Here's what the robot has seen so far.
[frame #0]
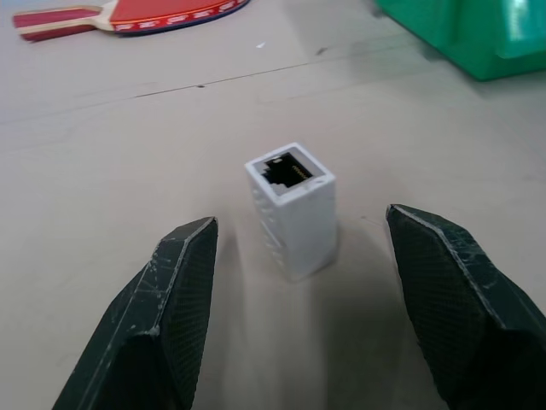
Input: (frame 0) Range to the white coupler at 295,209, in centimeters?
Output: 8.7
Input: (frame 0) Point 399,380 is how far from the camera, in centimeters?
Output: 7.9
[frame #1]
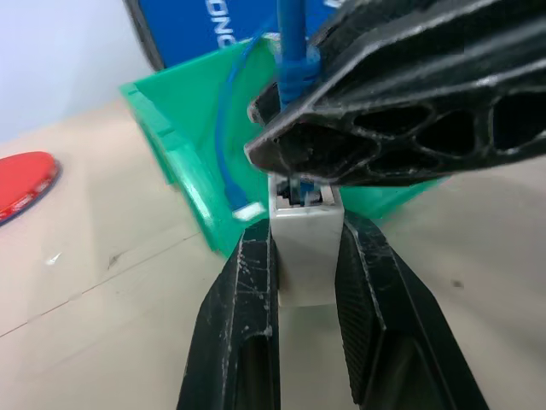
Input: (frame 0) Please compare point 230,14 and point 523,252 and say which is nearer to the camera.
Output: point 523,252
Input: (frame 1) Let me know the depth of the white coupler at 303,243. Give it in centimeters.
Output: 8.1
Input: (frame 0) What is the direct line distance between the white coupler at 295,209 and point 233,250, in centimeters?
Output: 3.7
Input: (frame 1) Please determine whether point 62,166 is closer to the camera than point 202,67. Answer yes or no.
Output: no
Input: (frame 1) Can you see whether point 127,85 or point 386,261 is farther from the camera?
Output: point 127,85
